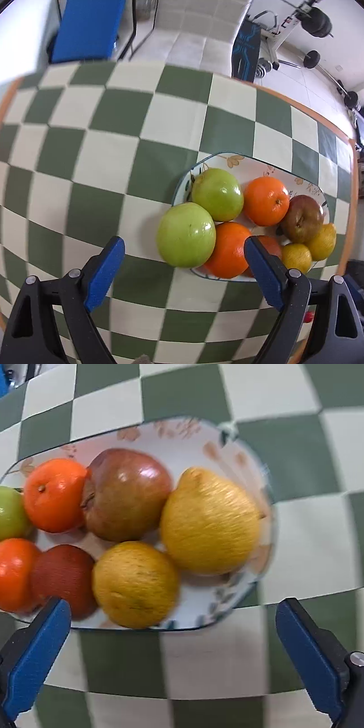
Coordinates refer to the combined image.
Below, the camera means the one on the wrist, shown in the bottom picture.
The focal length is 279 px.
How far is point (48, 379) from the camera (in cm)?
29.4
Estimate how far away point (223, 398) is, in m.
0.228
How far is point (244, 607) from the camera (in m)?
0.197
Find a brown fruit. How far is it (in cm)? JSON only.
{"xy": [64, 580], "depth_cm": 17.6}
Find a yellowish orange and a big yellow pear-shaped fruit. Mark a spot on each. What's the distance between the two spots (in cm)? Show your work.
Yellowish orange: pixel (136, 584), depth ~ 15.4 cm
Big yellow pear-shaped fruit: pixel (210, 522), depth ~ 14.6 cm
Offset across the image ~ 5.4 cm
Depth offset = 15.4 - 14.6 = 0.8 cm
Distance = sqrt(offset across the image**2 + depth offset**2) = sqrt(5.4**2 + 0.8**2) = 5.5 cm
